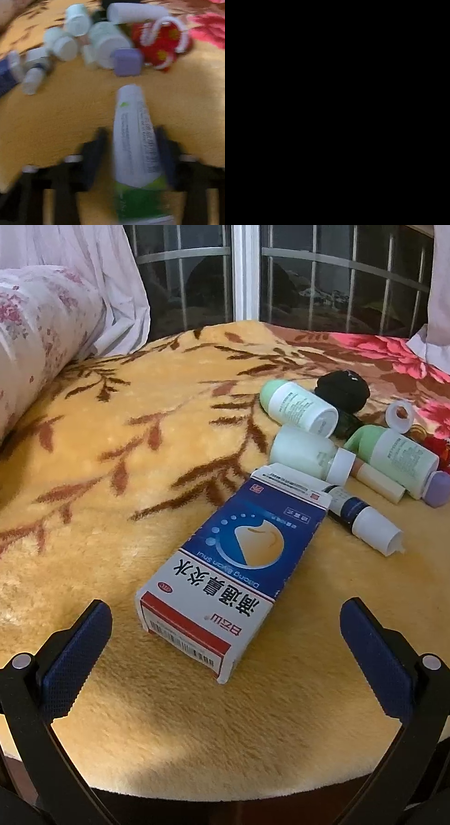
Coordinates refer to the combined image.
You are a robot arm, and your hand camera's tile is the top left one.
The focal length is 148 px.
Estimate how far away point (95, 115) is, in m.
0.127
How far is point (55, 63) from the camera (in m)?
0.203
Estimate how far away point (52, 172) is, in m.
0.067
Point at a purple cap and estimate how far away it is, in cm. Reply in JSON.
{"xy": [127, 62], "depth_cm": 16.7}
